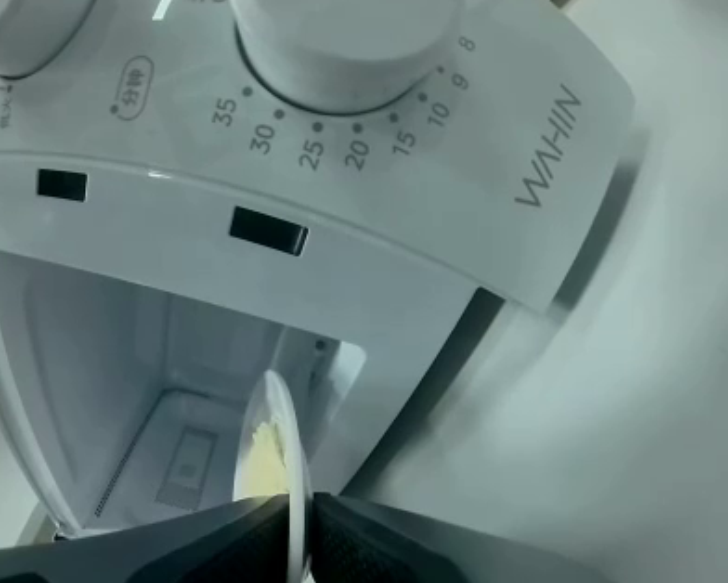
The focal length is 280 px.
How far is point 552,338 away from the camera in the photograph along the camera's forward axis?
9.5 cm

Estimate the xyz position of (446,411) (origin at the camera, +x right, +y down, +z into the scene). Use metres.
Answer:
(0.041, 0.055, 0.128)

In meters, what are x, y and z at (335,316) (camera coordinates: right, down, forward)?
(-0.011, 0.009, 0.105)

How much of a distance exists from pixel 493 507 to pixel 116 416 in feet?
1.16

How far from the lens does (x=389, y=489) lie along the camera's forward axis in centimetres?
13.6

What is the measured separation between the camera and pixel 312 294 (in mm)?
100

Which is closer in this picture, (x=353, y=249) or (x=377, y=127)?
(x=377, y=127)

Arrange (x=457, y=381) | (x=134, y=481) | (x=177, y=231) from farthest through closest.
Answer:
(x=134, y=481) > (x=457, y=381) > (x=177, y=231)

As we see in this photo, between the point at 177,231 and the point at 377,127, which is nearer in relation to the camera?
the point at 377,127

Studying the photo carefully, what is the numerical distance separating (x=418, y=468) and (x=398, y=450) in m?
0.02

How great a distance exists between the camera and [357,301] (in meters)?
0.10

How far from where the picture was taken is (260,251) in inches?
3.60

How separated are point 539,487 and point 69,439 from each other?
29.6 cm

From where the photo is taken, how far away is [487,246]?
0.07 metres

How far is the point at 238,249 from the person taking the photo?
9.0cm

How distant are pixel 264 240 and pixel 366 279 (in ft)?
0.12

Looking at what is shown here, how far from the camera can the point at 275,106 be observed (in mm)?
53

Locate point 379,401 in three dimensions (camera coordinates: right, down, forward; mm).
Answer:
(8, 50, 122)

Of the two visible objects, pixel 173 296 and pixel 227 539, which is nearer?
pixel 227 539

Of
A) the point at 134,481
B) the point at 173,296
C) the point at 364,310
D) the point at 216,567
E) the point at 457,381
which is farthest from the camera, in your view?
the point at 173,296

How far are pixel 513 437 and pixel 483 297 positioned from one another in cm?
6.1

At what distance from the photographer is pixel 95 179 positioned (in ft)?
0.23

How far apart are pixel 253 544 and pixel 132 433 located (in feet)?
1.09
